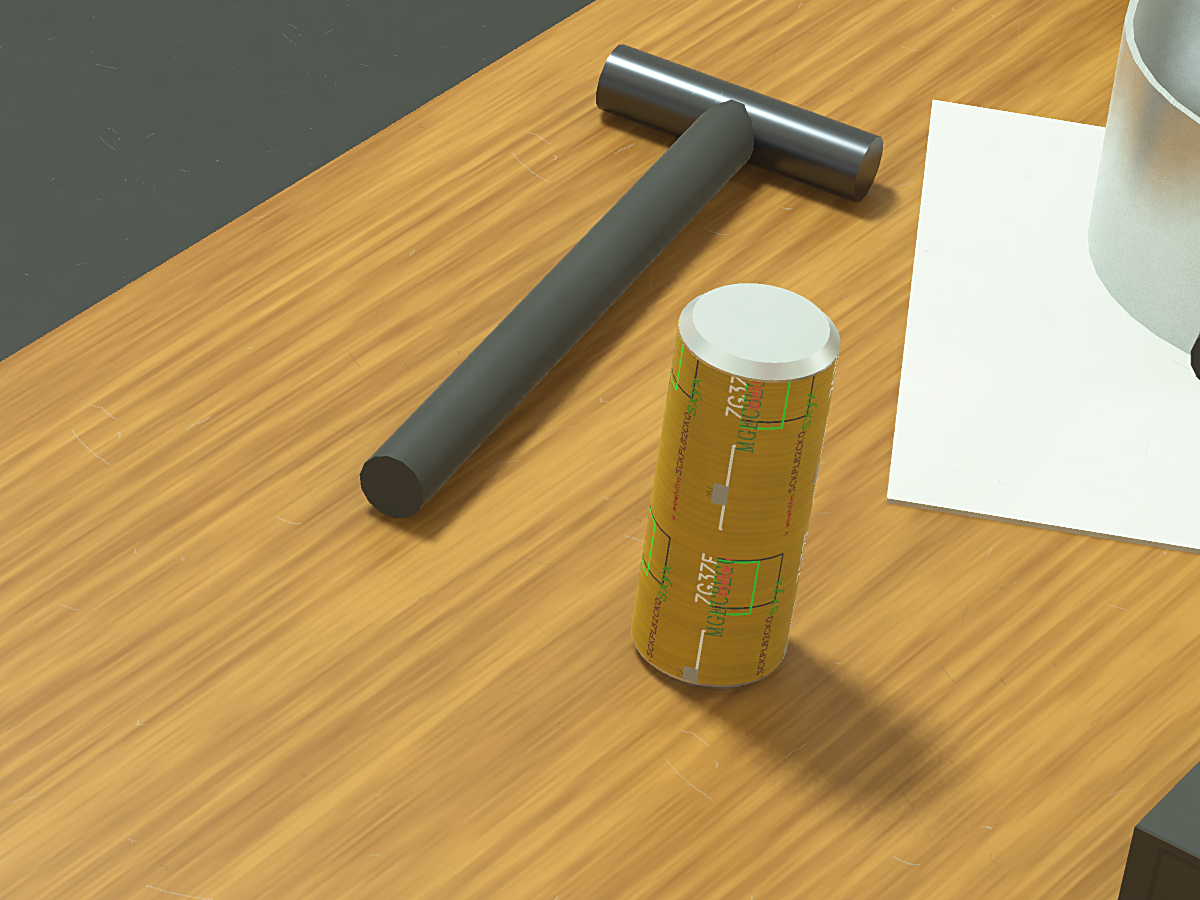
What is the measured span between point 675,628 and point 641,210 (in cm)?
24.9

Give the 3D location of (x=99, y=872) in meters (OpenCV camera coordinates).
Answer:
(-0.157, 0.133, 1.668)

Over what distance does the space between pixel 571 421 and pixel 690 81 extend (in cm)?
20.2

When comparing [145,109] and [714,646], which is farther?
[145,109]

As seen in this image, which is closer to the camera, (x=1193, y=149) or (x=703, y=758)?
(x=703, y=758)

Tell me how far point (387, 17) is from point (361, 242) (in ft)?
5.375

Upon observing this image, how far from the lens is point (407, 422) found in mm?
1844

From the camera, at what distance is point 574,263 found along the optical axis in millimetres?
1932

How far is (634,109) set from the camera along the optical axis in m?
2.050

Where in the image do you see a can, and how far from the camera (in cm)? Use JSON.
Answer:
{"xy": [734, 484], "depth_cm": 172.6}

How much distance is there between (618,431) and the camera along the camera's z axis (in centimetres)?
189.4

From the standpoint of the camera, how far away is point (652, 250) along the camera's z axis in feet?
6.442

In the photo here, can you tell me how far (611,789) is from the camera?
1.731 m

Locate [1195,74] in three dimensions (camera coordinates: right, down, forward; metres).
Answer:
(0.231, -0.146, 2.061)

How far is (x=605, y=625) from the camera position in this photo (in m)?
1.802

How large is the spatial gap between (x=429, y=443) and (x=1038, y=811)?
0.251 metres

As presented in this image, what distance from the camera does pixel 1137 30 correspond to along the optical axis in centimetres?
200.6

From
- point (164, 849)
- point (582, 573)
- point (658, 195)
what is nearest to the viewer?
point (164, 849)
